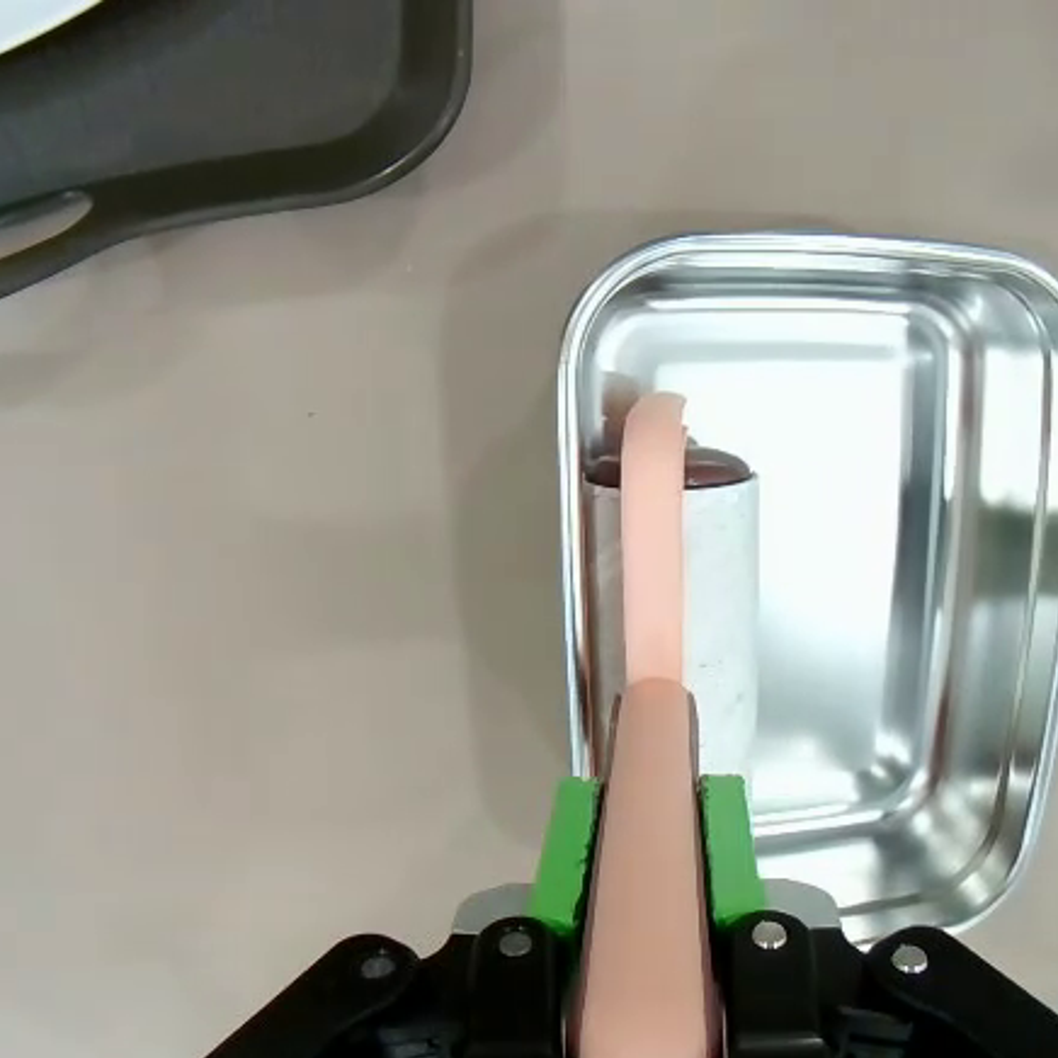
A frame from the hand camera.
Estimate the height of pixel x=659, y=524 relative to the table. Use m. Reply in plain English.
Its height is 0.070 metres.
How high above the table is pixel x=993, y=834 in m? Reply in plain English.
It's 0.043 metres up.
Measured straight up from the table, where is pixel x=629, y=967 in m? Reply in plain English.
It's 0.152 metres up.
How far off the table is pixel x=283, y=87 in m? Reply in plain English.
Its height is 0.000 metres.
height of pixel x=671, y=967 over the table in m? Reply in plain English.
It's 0.153 metres up.
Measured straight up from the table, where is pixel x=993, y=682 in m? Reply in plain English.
Its height is 0.027 metres.
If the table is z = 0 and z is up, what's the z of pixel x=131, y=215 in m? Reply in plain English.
Its height is 0.022 metres.
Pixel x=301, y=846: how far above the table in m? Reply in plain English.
Its height is 0.000 metres.
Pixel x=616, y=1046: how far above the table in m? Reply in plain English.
Its height is 0.163 metres.
